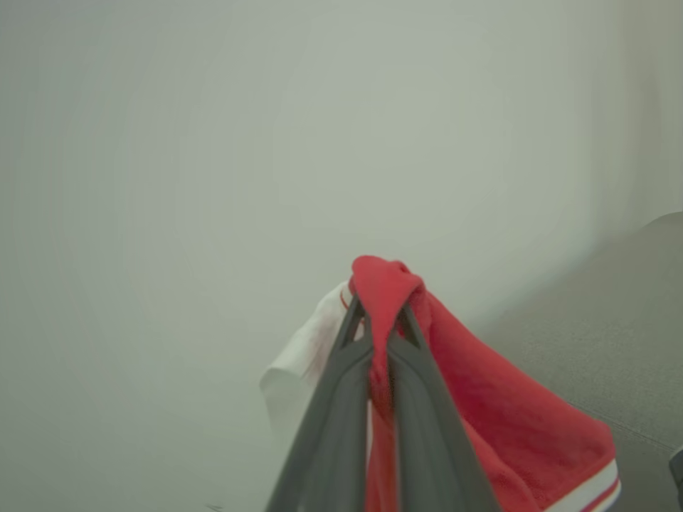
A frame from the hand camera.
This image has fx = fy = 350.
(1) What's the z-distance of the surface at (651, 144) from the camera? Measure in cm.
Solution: 112.2
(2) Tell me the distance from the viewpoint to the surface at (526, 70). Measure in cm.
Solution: 84.0
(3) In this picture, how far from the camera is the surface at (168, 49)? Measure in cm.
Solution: 57.1
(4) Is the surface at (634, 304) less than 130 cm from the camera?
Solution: yes
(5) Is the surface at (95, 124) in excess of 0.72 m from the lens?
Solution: no
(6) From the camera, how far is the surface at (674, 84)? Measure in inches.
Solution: 43.6
